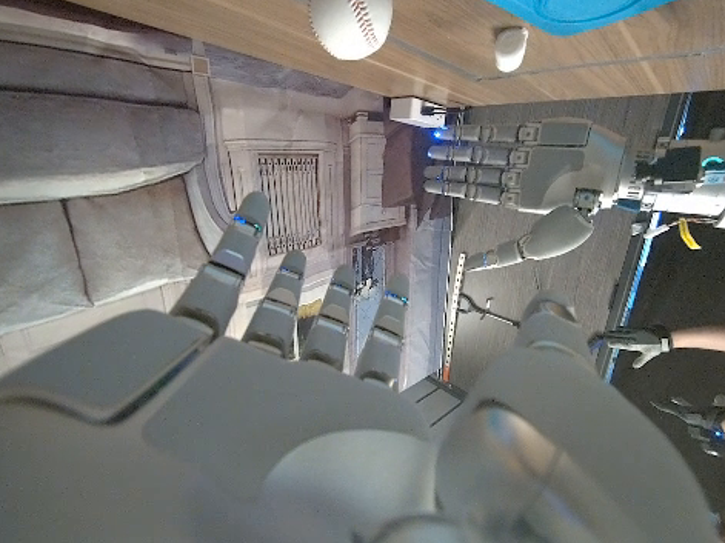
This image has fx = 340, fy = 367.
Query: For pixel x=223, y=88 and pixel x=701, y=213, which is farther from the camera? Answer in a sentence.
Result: It would be pixel x=223, y=88.
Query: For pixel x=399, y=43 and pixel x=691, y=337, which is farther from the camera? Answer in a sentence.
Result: It would be pixel x=691, y=337.
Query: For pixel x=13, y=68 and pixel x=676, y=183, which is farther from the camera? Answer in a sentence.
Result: It would be pixel x=13, y=68.
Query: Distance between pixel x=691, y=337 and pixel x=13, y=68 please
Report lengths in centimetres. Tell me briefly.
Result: Roughly 138.6cm in a straight line.
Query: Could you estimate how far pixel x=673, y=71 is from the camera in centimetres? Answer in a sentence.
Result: That's 42.2cm.
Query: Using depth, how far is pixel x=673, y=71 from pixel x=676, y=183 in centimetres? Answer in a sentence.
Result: I get 31.3cm.
